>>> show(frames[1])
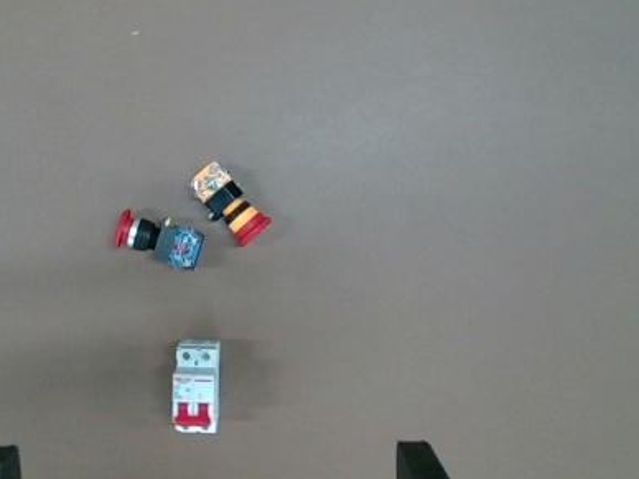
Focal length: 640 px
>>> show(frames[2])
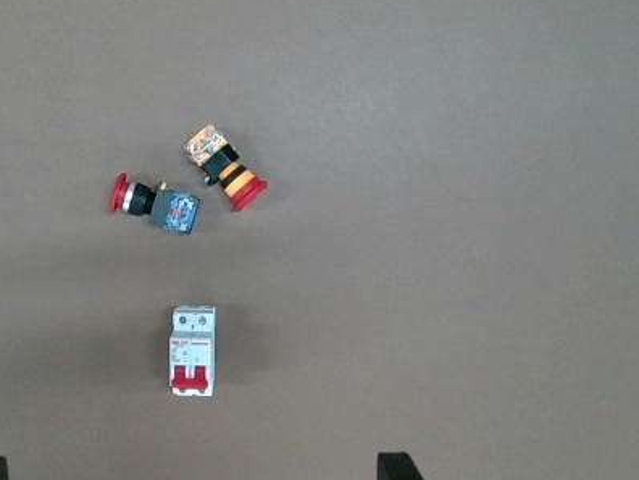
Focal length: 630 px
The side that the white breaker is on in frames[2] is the left.
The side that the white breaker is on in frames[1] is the left.
